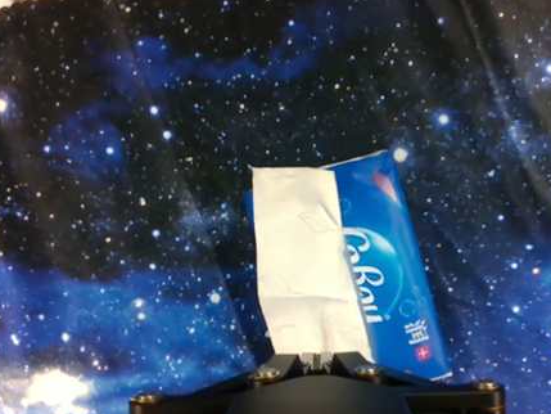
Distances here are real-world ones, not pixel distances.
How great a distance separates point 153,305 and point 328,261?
13.2cm

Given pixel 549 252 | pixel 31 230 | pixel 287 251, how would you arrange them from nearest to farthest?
pixel 287 251 → pixel 549 252 → pixel 31 230

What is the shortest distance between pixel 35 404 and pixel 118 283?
0.098 m

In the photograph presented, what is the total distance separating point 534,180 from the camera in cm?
37.8

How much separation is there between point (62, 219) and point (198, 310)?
0.359 ft

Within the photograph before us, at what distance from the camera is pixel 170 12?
0.398 metres

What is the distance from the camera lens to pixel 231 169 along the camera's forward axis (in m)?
0.395

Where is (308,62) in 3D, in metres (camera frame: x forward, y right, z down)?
(0.392, 0.023, -0.097)

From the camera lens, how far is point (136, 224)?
39.9 centimetres

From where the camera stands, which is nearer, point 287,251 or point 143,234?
point 287,251

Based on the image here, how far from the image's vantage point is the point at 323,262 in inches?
13.34

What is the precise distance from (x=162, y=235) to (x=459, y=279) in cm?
20.2

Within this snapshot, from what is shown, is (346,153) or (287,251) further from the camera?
(346,153)

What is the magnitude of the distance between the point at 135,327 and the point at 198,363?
49 millimetres

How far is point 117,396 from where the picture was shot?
0.398 metres

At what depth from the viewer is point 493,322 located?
38.2 centimetres

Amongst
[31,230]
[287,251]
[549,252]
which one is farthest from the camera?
[31,230]

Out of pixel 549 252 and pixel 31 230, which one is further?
pixel 31 230

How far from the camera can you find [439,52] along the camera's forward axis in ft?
1.263

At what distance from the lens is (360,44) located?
389 mm

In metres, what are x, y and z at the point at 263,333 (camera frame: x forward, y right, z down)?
(0.392, -0.008, 0.085)

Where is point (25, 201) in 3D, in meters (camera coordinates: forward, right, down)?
(0.403, -0.166, -0.004)

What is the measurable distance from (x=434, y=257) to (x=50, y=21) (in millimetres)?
302
